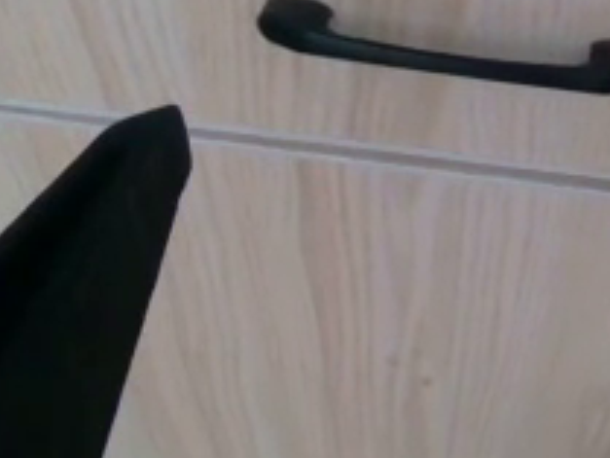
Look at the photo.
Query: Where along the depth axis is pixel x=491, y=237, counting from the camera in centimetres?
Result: Pixel x=491, y=237 appears at a camera distance of 37.1 centimetres.
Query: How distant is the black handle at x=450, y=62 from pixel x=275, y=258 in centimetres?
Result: Pixel x=275, y=258 and the black handle at x=450, y=62 sit about 15.8 centimetres from each other.
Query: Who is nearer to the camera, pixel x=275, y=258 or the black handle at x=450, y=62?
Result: Looking at pixel x=275, y=258 and the black handle at x=450, y=62, what sits nearer the lens is the black handle at x=450, y=62.
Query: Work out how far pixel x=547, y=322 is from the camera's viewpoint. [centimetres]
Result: Seen from the camera, pixel x=547, y=322 lies at a depth of 40.8 centimetres.
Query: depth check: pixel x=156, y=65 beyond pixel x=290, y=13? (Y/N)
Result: Y
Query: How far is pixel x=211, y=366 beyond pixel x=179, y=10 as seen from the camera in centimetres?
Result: The depth of pixel x=211, y=366 exceeds that of pixel x=179, y=10 by 19.1 centimetres.
